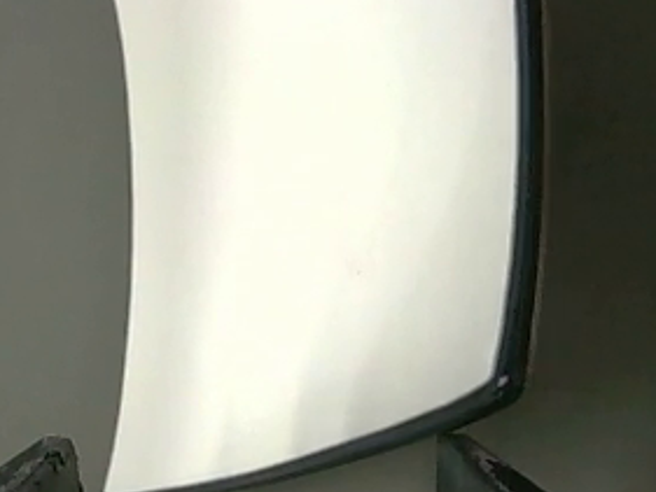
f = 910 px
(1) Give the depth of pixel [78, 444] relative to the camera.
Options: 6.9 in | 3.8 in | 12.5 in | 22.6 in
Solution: 12.5 in
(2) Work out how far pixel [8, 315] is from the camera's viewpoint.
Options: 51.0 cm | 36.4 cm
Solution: 36.4 cm
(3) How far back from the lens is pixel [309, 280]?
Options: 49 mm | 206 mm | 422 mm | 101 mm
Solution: 206 mm
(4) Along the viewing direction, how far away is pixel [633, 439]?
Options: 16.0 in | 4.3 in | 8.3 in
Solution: 8.3 in
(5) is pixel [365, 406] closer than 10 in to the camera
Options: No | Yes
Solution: Yes
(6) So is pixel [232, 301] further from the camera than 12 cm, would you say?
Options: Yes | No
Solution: Yes
